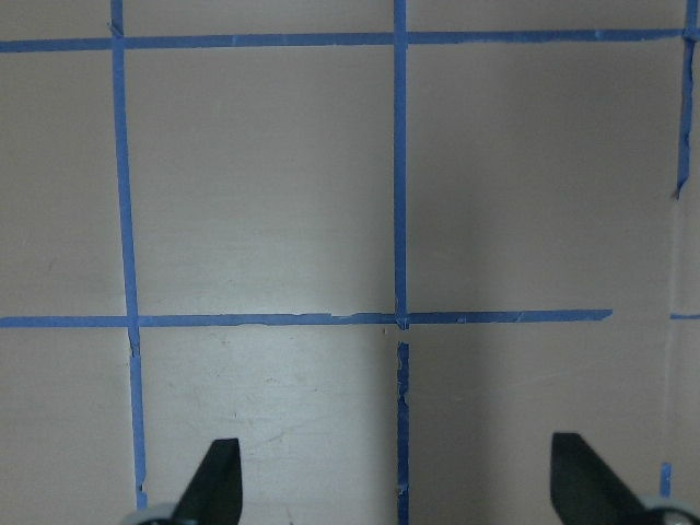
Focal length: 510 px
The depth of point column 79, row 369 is 45.8 cm.
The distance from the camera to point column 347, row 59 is 43.1 cm.
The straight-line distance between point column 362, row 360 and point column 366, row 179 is 16.0 cm.
